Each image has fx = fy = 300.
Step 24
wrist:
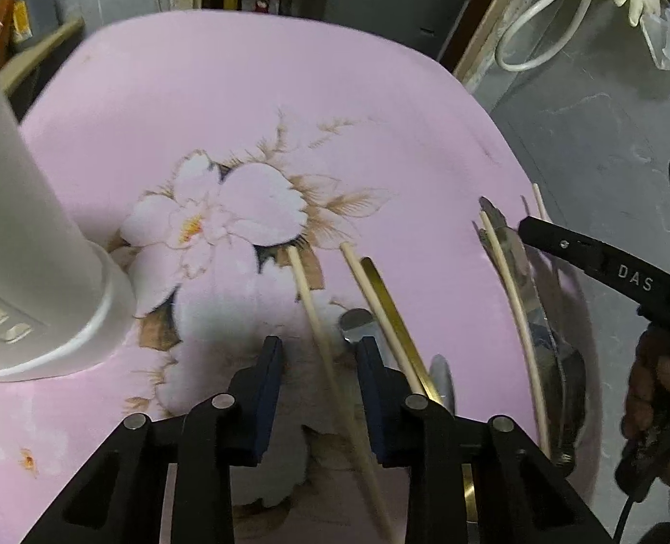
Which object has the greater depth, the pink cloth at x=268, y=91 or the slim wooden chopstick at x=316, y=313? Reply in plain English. The pink cloth is farther.
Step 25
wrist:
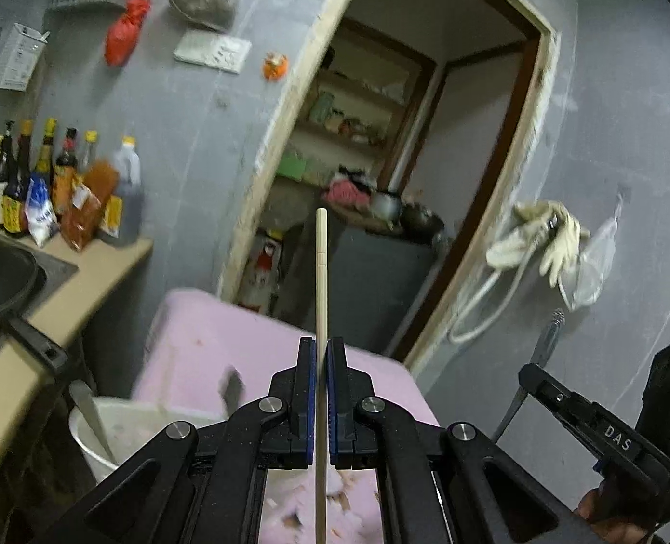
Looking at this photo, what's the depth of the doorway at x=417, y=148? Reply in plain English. Roughly 1.782 m.
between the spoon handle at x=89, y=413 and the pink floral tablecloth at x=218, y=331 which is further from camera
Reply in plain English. The pink floral tablecloth, I'd say.
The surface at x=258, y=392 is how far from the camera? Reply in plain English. 0.388 m or so.
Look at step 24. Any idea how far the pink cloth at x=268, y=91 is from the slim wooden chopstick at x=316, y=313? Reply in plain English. Roughly 0.164 m in a straight line.
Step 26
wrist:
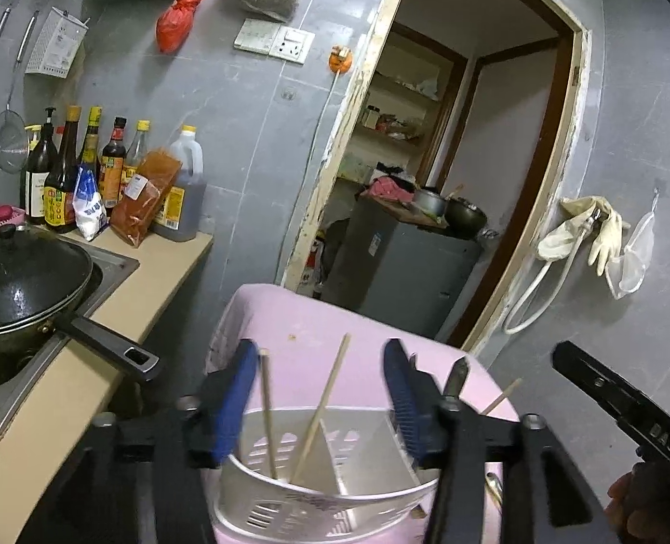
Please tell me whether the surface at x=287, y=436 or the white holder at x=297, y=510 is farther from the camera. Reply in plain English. The surface at x=287, y=436 is deeper.
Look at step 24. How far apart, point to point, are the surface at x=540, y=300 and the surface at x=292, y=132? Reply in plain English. Roughly 0.194 m.
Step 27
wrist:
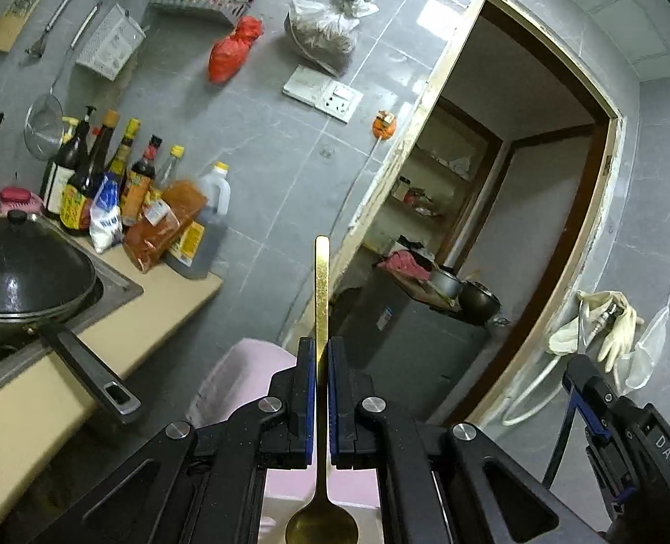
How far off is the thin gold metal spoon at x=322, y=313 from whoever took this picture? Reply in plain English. I'd say 0.130 m.
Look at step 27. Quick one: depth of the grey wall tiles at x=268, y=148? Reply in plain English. It's roughly 0.618 m from the lens.
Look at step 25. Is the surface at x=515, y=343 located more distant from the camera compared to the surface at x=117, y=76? Yes
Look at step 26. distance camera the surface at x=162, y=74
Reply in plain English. Its depth is about 0.496 m.
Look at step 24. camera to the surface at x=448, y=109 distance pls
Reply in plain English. About 0.234 m.
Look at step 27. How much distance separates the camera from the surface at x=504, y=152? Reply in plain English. Approximately 1.756 m.
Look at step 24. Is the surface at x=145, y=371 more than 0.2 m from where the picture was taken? No
